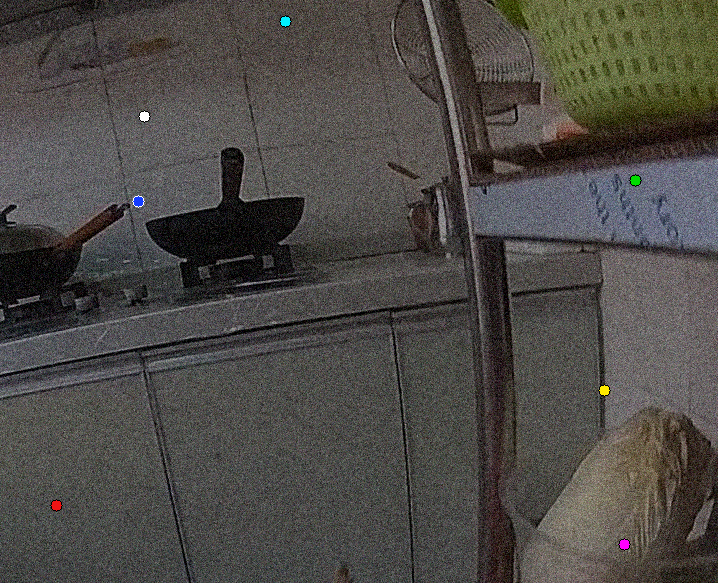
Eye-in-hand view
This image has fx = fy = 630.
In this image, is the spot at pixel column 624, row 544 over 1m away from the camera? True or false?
false
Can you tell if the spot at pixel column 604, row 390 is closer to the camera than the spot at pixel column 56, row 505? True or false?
false
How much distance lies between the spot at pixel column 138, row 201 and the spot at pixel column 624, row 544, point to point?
1.328m
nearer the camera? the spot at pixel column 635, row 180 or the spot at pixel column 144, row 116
the spot at pixel column 635, row 180
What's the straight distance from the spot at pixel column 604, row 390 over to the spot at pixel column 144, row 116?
1.171m
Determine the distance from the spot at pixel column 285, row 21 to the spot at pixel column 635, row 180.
1.382m
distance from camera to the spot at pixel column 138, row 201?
1.453m
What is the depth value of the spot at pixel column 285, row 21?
1.485m
